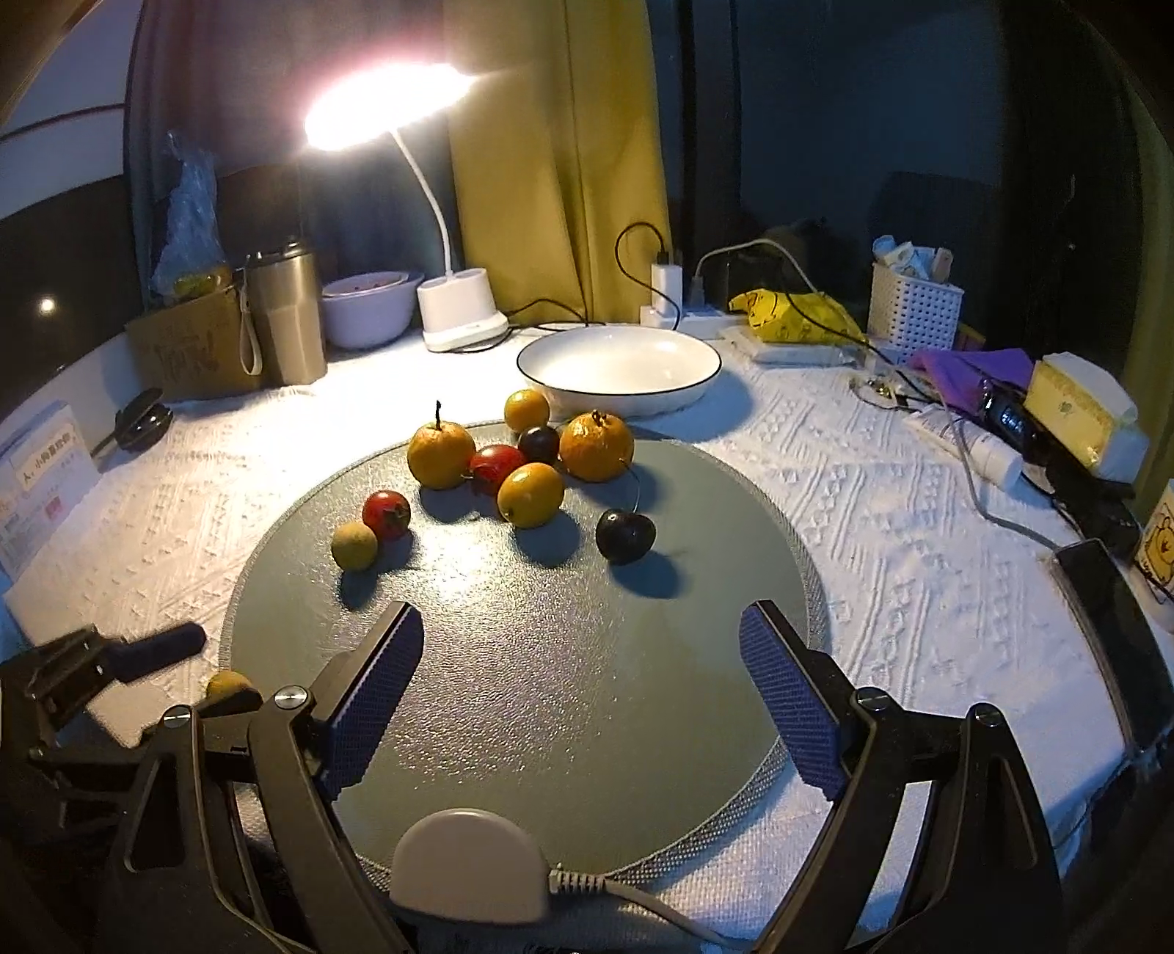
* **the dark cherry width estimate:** 3 centimetres
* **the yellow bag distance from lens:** 41 centimetres
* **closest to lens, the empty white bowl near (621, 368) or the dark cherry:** the dark cherry
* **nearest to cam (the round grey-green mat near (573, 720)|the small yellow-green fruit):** the round grey-green mat
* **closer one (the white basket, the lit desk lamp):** the white basket
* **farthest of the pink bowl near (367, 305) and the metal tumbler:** the pink bowl
